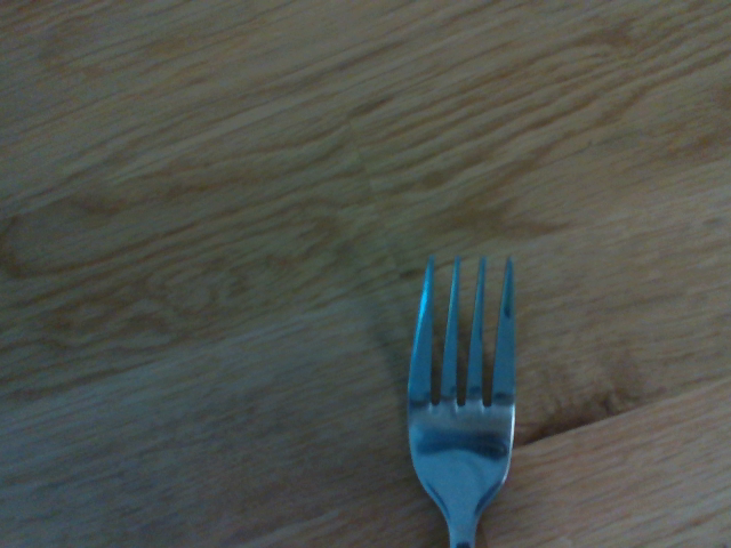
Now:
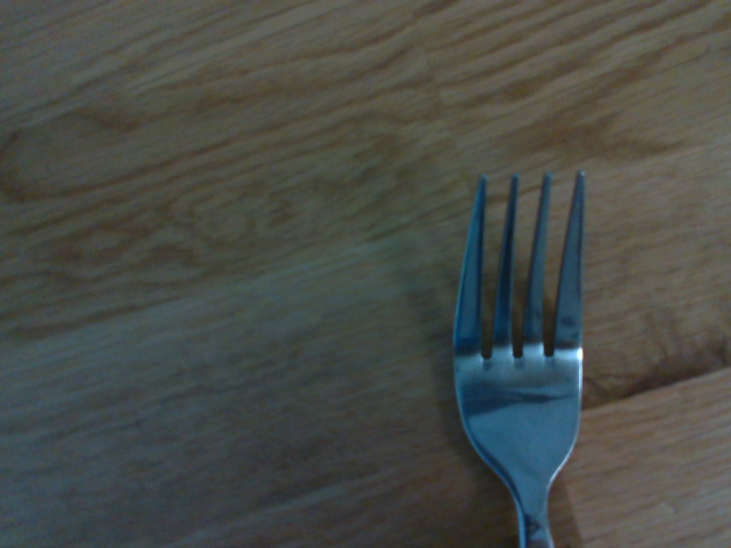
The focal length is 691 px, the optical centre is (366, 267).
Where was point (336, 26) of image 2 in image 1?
[284, 127]
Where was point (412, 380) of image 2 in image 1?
[350, 427]
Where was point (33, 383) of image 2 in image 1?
[31, 434]
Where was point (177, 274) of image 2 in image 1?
[151, 340]
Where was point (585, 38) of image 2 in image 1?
[492, 135]
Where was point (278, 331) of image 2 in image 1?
[236, 387]
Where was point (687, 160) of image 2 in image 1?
[576, 237]
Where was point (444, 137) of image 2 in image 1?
[375, 220]
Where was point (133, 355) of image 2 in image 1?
[114, 410]
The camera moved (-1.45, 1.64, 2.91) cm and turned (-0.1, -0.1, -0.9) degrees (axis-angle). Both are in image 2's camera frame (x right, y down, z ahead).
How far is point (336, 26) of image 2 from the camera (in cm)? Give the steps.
Same point in image 1: (284, 127)
Lens distortion: small
With the camera's turn undone = (284, 127) rotated by (0.1, 0.1, 0.9) degrees = (287, 125)
Parallax in y = 125 − 26 = 99 px
Pixels from centre = 125 − 267 = -142 px
Depth = (focal length × move down − pixels from centre × move ahead) ÷ parallax = (691 × 1.64 − (-142) × 2.91) ÷ 99 = (1133.24 − (-413.22)) ÷ 99 = 1546.46 ÷ 99 = 15.6 cm
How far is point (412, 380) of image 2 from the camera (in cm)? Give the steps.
Same point in image 1: (350, 427)
Lens distortion: small
With the camera's turn undone = (350, 427) rotated by (0.1, 0.1, 0.9) degrees = (349, 425)
Parallax in x = 349 − 412 = -63 px
Pixels from centre = 349 − 366 = -17 px
Depth = (focal length × move right − pixels from centre × move ahead) ÷ parallax = (691 × (-1.45) − (-17) × 2.91) ÷ (-63) = (-1001.95 − (-49.47)) ÷ (-63) = -952.48 ÷ (-63) = 15.1 cm
